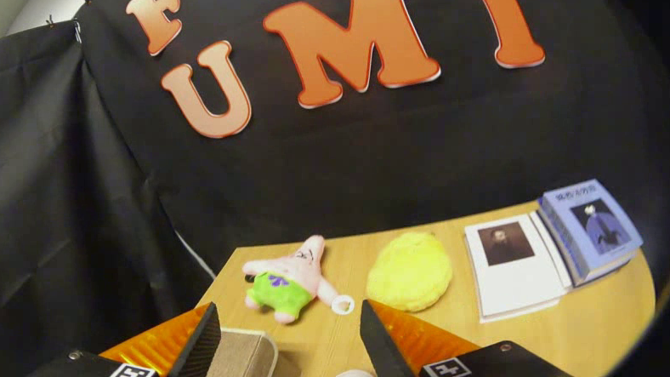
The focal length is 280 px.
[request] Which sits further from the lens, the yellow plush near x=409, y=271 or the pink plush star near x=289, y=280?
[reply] pink plush star
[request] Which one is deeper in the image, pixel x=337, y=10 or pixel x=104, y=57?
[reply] pixel x=104, y=57
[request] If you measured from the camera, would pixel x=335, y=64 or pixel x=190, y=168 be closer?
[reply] pixel x=335, y=64
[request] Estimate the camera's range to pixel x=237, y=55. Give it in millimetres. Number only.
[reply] 703
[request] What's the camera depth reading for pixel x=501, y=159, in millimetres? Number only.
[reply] 699
